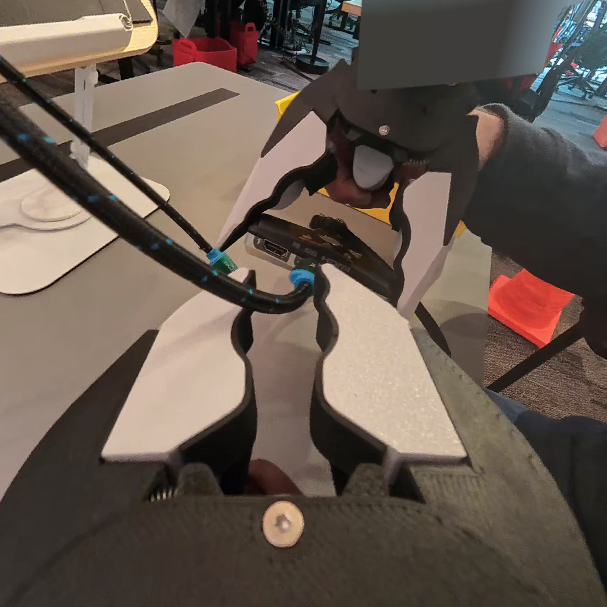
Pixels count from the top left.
Which is closer to the camera if you compare the spot at [97, 398] and the spot at [580, 191]?
spot at [97, 398]
How far would I have to move to get from the spot at [265, 183] to the spot at [88, 215] in a straight line, in centimetres?
27.1
Is distance camera to the spot at [265, 183] smaller than 14 cm? Answer yes or no.
No.
distance camera the spot at [527, 239]
(Unit: centimetres)
29.6
Nearer to camera: the spot at [260, 178], or the spot at [88, 215]?
spot at [260, 178]
Tell me if the spot at [60, 338] is beyond 20 cm from the camera. Answer yes or no.
Yes.
Give the 3D distance separating the spot at [60, 338] and the spot at [97, 398]. (Unit: centimetres)
25.3
